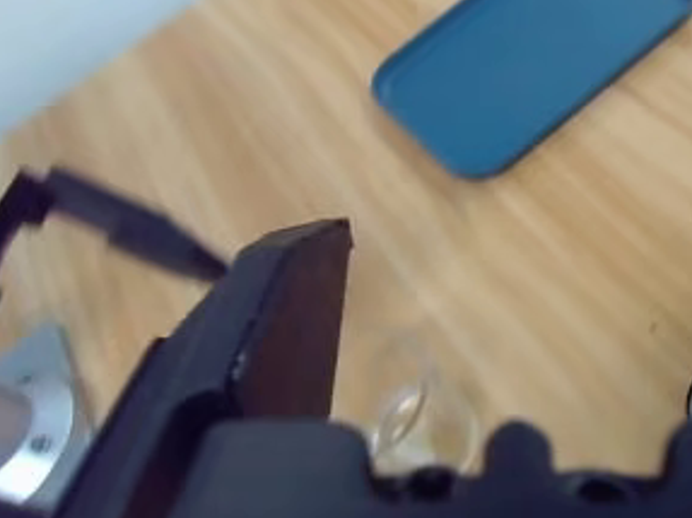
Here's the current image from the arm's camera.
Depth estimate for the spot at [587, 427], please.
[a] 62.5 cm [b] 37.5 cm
[b]
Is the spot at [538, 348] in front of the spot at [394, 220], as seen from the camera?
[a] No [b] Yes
[b]
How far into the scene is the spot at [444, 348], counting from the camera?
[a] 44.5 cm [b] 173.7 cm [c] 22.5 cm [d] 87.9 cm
[a]
